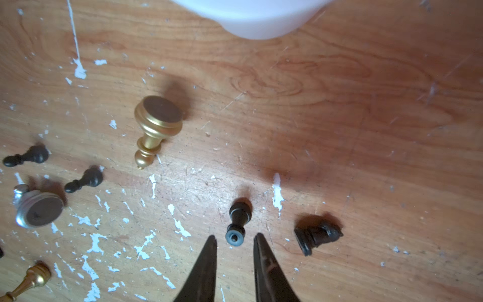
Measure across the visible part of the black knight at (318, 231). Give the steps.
Physical size ≈ 2.8 cm
Edge pixels: (298, 243), (333, 224)
Size in pixels = √((333 - 298)² + (243 - 224)²) = 40 px
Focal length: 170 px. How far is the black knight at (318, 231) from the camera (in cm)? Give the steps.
Depth = focal length × physical size / size in pixels = 170 × 2.8 / 40 = 11.9 cm
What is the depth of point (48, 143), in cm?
15.5
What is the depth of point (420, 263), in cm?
12.1
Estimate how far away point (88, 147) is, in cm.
14.8
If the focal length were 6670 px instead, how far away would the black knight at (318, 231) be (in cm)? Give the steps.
Depth = focal length × physical size / size in pixels = 6670 × 2.8 / 40 = 466.9 cm
